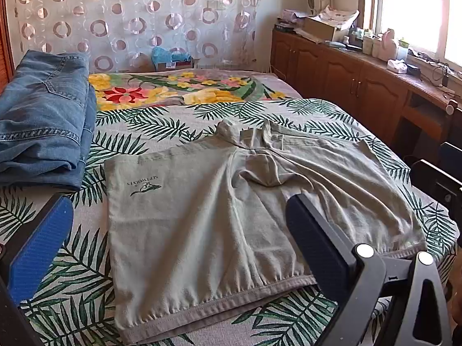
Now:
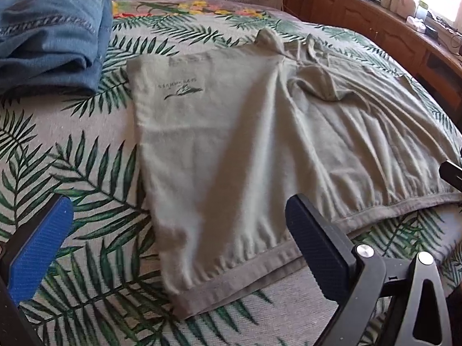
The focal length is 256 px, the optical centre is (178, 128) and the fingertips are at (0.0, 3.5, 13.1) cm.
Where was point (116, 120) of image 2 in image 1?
[94, 211]
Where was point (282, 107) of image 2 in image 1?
[223, 199]
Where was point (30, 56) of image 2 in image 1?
[28, 161]
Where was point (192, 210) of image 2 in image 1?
[139, 279]
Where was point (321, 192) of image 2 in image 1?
[240, 268]
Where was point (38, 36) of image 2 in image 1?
[33, 147]
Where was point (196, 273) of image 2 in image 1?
[136, 318]
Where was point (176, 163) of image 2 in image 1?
[133, 246]
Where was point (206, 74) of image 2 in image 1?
[166, 170]
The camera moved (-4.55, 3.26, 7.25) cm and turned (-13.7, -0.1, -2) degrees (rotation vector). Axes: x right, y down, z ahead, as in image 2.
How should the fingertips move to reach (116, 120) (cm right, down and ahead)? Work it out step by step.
Match in image 1: (94, 211)
Lens distortion: too large to triangulate
Depth by eye ~ 21.5 cm
Right of the camera = (x - centre x) * depth / focal length = (116 - 178) * 21.5 / 256 = -5.2 cm
Down from the camera = (y - centre y) * depth / focal length = (120 - 128) * 21.5 / 256 = -0.7 cm
From the fingertips = (right, down, depth) - fingertips = (-5.2, -0.7, 21.5) - (0.0, 3.5, 13.1) = (-5.2, -4.2, 8.4) cm
Between the fingers? no
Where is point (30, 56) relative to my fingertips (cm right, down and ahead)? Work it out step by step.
Match in image 1: (28, 161)
Lens distortion: too large to triangulate
Depth by eye ~ 18.9 cm
Right of the camera ~ -12.8 cm
Down from the camera ~ -6.2 cm
From the fingertips = (right, down, depth) - fingertips = (-12.8, -6.2, 18.9) - (0.0, 3.5, 13.1) = (-12.8, -9.7, 5.8) cm
Between the fingers? no
